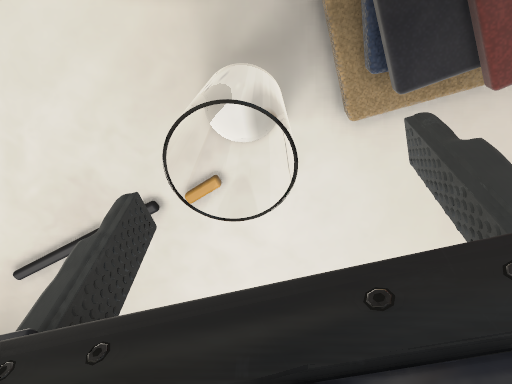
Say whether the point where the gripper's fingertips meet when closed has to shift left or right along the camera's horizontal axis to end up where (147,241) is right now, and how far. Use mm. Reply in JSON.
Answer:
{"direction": "left", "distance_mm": 51}

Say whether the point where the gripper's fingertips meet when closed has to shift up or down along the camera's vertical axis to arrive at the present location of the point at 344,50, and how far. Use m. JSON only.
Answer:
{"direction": "up", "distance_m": 0.085}

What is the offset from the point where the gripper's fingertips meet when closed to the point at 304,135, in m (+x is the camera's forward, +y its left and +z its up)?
(0.140, -0.033, 0.038)

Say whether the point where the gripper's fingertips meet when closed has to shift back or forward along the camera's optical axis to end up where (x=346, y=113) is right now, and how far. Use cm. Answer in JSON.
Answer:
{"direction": "forward", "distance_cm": 11.5}

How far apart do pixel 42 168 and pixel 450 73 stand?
0.314 m

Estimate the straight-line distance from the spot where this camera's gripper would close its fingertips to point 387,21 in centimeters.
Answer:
11.8

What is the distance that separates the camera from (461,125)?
287 millimetres

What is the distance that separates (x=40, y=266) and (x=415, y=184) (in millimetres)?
356

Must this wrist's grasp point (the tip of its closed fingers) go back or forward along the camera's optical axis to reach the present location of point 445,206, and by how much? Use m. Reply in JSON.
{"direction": "back", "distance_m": 0.040}

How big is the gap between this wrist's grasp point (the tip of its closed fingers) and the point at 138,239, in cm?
5.9

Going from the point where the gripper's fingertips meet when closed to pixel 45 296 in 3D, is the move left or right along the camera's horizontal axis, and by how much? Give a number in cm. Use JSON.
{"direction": "left", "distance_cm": 6.8}

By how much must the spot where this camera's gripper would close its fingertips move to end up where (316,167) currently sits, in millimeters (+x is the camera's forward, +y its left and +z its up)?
(154, -45, 14)

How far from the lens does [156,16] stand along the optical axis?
0.838 ft

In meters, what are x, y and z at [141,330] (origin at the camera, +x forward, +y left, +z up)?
(0.070, 0.021, -0.026)

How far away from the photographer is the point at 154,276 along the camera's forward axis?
378 mm

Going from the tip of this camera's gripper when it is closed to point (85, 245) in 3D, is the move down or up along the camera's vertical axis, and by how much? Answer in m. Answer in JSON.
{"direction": "down", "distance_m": 0.025}

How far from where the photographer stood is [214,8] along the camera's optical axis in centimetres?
25.2

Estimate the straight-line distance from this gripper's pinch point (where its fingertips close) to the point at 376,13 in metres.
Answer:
0.124

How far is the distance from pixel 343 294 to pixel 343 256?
0.306m

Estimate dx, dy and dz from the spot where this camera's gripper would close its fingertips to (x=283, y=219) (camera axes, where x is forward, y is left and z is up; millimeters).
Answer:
(182, -19, -31)
